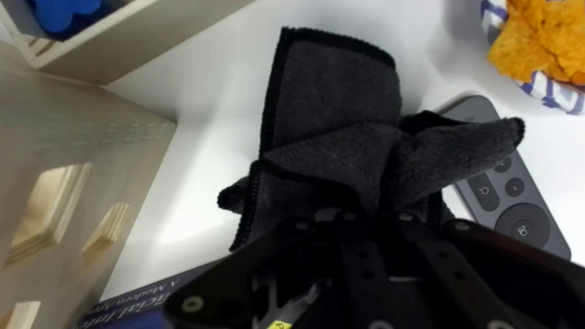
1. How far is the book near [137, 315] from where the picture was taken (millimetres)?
196 millimetres
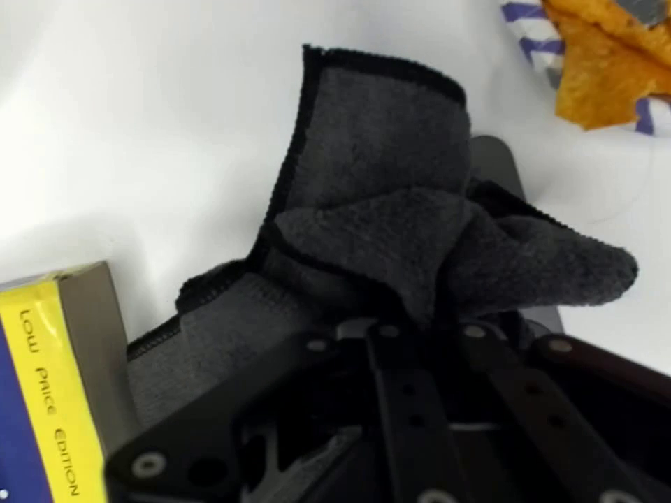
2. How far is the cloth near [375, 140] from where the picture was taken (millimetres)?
157 millimetres
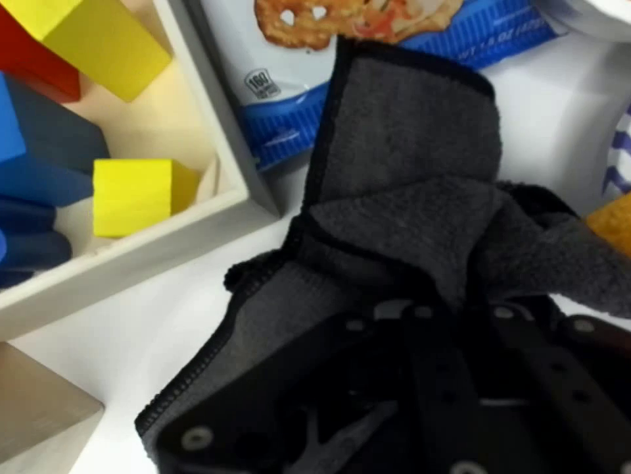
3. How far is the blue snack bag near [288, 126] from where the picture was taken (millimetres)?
199 millimetres
